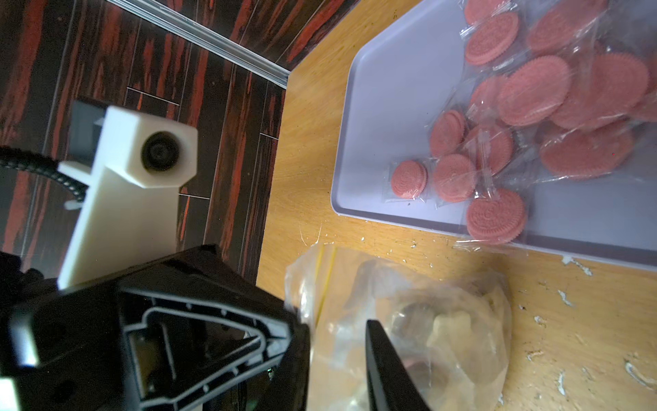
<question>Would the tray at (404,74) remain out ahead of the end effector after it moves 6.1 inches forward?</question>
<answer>yes</answer>
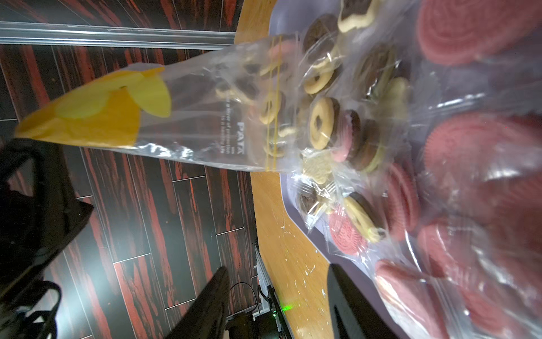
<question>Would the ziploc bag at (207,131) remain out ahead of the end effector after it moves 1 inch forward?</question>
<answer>yes</answer>
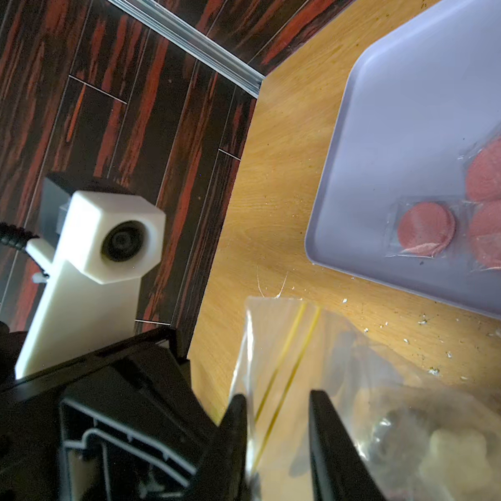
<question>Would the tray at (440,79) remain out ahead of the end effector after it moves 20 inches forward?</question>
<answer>no</answer>
